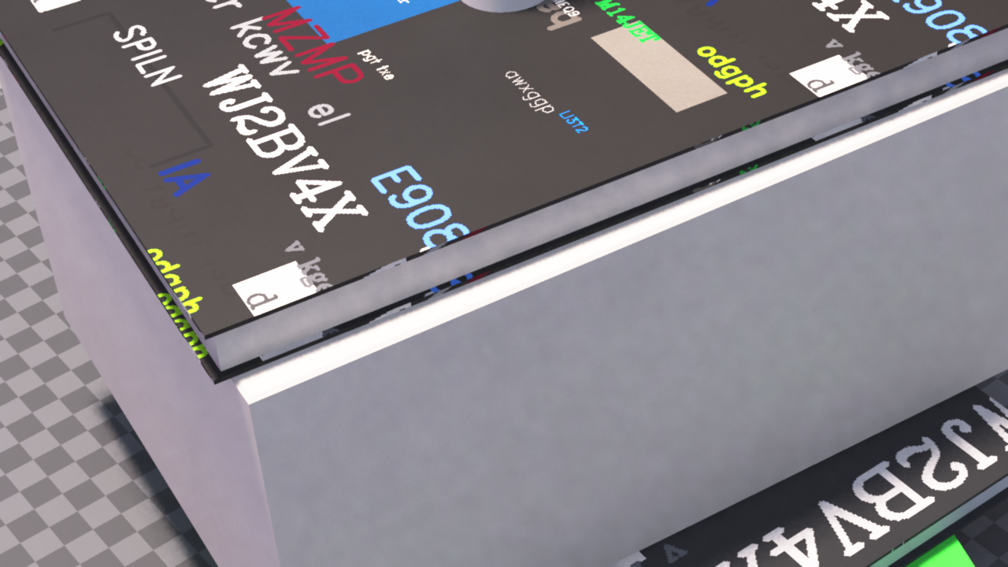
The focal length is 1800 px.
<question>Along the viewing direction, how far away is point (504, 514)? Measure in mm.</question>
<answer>367 millimetres</answer>
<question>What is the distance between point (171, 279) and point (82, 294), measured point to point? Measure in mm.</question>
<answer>118 millimetres</answer>
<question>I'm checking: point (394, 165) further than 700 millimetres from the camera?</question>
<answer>No</answer>
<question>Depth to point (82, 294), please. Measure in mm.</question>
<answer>431 millimetres</answer>
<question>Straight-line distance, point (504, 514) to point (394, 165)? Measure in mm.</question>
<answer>77 millimetres</answer>
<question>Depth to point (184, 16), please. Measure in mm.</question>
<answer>388 millimetres</answer>
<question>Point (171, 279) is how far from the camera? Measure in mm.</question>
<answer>320 millimetres</answer>
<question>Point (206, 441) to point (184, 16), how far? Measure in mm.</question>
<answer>94 millimetres</answer>
